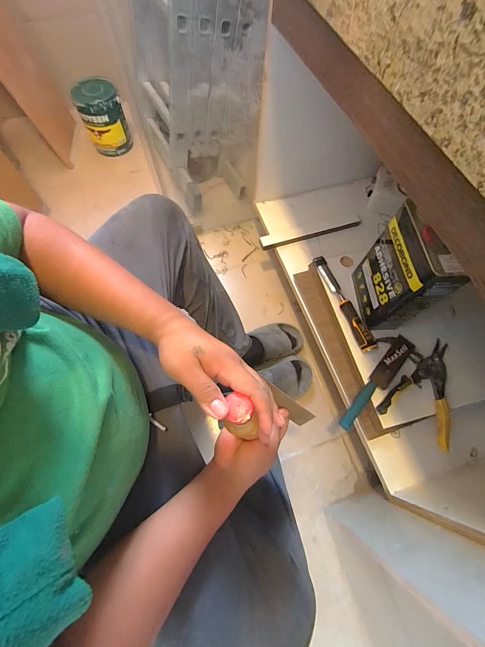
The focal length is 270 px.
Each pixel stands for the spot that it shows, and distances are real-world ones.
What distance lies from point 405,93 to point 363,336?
0.463 metres

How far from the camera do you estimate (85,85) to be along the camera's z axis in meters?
1.021

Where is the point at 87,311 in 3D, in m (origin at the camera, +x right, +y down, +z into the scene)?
(-0.188, -0.016, 0.320)

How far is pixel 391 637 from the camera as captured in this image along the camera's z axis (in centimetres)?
54.2

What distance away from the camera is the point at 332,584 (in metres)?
0.654

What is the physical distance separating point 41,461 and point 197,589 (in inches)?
10.79

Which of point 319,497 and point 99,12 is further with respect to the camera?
point 99,12

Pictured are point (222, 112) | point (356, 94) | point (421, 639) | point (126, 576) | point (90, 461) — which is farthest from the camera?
point (222, 112)

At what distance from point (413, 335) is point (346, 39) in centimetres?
60.3

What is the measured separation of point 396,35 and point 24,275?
38.2cm

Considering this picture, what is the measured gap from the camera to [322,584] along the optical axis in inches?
25.91

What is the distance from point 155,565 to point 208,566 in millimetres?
93

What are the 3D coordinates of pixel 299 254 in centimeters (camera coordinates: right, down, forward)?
(17.3, -21.0, 79.8)

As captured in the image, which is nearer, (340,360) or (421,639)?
(421,639)

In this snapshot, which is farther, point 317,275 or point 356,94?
point 317,275

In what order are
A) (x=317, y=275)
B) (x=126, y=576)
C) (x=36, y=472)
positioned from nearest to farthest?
(x=36, y=472), (x=126, y=576), (x=317, y=275)

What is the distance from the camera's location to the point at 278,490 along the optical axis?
502 mm

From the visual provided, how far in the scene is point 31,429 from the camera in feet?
0.722

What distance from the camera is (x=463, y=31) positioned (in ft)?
0.634

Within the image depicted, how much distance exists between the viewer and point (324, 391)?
0.787 meters

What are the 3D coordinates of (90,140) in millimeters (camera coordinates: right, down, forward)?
(-650, -784, 1121)

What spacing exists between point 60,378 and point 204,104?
0.980 metres

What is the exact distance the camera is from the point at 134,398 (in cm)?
34.2
